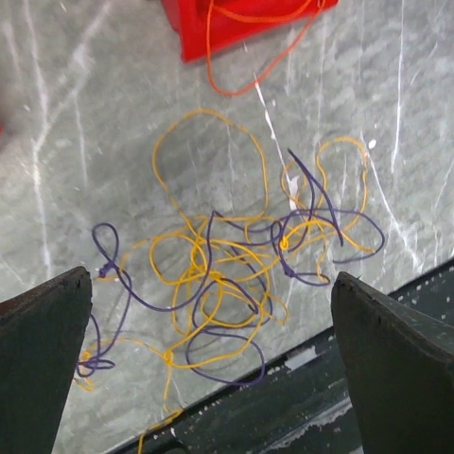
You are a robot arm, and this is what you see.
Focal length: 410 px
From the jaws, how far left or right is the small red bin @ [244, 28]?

right 0.015 meters

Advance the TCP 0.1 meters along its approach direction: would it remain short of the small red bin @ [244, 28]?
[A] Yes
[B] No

[A] Yes

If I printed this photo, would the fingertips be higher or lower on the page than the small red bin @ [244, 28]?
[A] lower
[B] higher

[A] lower

